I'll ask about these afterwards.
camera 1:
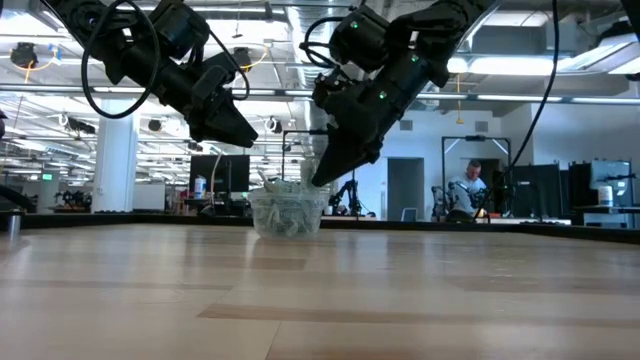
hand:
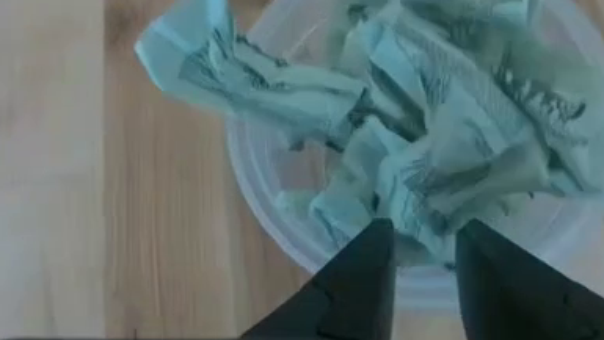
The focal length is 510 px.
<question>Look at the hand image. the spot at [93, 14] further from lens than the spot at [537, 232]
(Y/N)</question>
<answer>Y.</answer>
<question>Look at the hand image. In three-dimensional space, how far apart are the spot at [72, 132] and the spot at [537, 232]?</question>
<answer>About 0.17 m.</answer>
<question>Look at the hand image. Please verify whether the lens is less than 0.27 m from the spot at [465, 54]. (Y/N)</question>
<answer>Y.</answer>
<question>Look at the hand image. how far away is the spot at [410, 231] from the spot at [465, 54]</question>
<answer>About 0.05 m.</answer>
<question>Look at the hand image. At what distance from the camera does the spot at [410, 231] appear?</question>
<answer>About 0.12 m.</answer>
